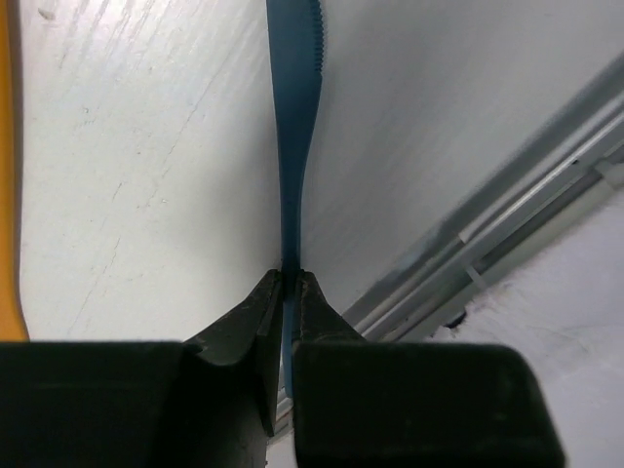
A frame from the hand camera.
| viewer distance to the spot at pixel (68,321) | 15.8 centimetres |
| the spot at pixel (461,43) vs the spot at pixel (441,217) nearer camera | the spot at pixel (461,43) |
| closer: the spot at pixel (241,267) or the dark blue serrated plastic knife near (295,117) | the dark blue serrated plastic knife near (295,117) |
| depth at the spot at pixel (357,204) | 13.5 centimetres |
| distance camera to the spot at pixel (189,128) | 11.3 centimetres |
| depth reading for the spot at pixel (562,189) | 14.1 centimetres |
